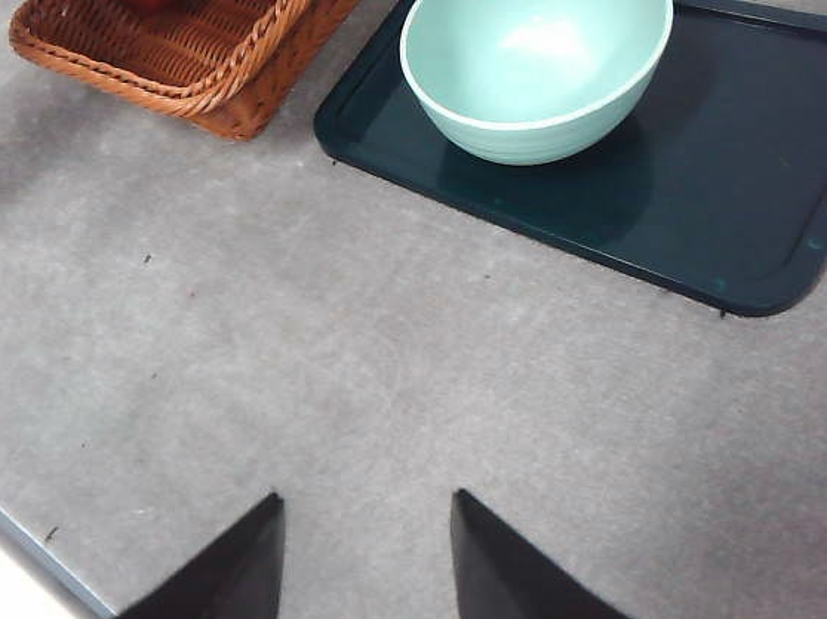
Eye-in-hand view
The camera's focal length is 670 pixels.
Give me the side offset to the wicker basket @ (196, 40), measured from the fingertips. Answer: left by 11.1 cm
Would a 80 cm advance of the TCP along its approach vector fall short of the wicker basket? Answer: no
Fingertips to the bowl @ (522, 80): how far? Answer: 30.5 cm
How far does the hand need to go straight ahead to be even with the dark tray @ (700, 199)? Answer: 20.8 cm
In tool terms, how much left/right and up/down until the tool tip points at the dark tray? Answer: right by 15.3 cm, then up by 2.7 cm
In the hand cam, gripper up or down to aim squarely at the wicker basket? Answer: up
